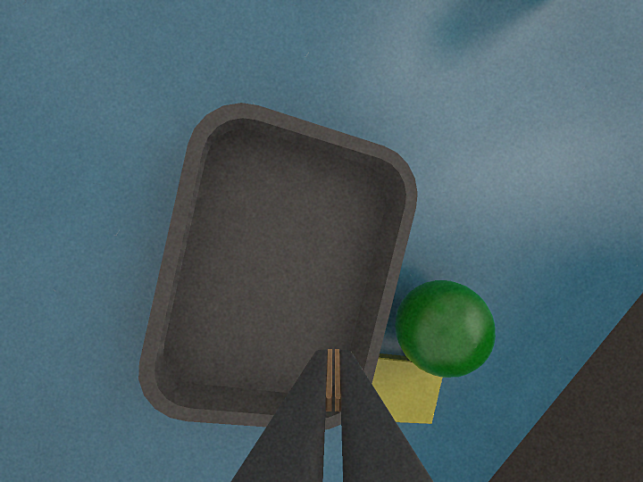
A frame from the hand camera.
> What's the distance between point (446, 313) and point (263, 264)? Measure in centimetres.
12.3 cm
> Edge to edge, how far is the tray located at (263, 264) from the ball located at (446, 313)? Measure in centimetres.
1.3 cm
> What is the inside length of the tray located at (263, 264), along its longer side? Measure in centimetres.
17.2 cm
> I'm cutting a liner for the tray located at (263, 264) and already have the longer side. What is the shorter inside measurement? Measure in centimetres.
12.7 cm
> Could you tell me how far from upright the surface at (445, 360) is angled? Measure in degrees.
54 degrees
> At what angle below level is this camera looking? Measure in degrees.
74 degrees
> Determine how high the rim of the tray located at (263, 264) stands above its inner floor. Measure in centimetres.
2.9 cm
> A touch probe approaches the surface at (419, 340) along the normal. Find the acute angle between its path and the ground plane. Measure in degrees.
29 degrees
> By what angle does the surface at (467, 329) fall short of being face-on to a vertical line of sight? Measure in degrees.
20 degrees
